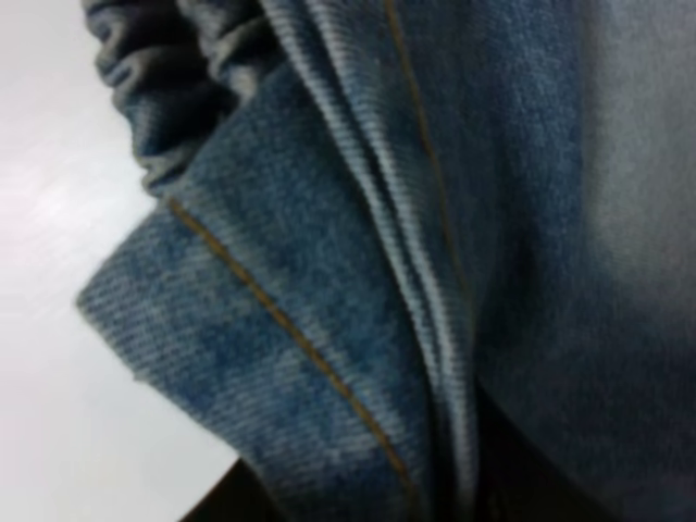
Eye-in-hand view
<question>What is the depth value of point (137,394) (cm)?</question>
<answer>22.1cm</answer>
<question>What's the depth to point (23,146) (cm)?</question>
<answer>20.6cm</answer>
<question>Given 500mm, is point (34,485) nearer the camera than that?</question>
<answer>yes</answer>
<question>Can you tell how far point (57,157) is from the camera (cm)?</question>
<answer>20.6cm</answer>
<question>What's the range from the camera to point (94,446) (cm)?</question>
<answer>22.5cm</answer>
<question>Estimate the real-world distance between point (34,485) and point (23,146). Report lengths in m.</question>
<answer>0.115m</answer>
